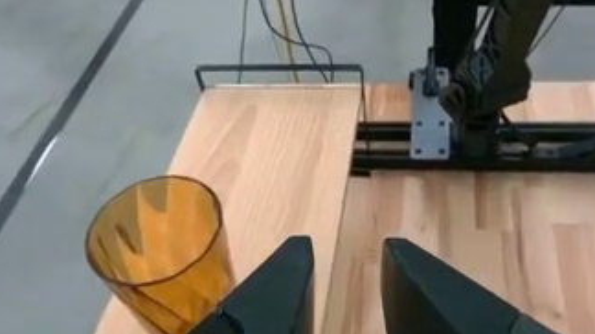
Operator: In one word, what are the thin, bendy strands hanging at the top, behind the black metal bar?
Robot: Cables
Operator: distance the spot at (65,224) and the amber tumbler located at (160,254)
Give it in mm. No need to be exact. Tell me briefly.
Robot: I'd say 1760 millimetres.
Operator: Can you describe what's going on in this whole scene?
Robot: An amber see-through tumbler is at the left, by a pale wooden board with a black metal bar at its far end. To the right there is a wooden surface with black rails and some dark equipment mounted on it. Two dark gripper fingers reach in from the bottom, and a grey floor with a dark stripe shows on the left.
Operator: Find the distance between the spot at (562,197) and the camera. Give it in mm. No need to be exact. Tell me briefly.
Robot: Depth: 727 millimetres.
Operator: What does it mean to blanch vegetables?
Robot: Boil briefly, then chill in ice water
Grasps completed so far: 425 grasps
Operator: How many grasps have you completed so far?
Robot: I have completed 425 grasps so far.
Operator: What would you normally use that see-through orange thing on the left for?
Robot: Holding a drink
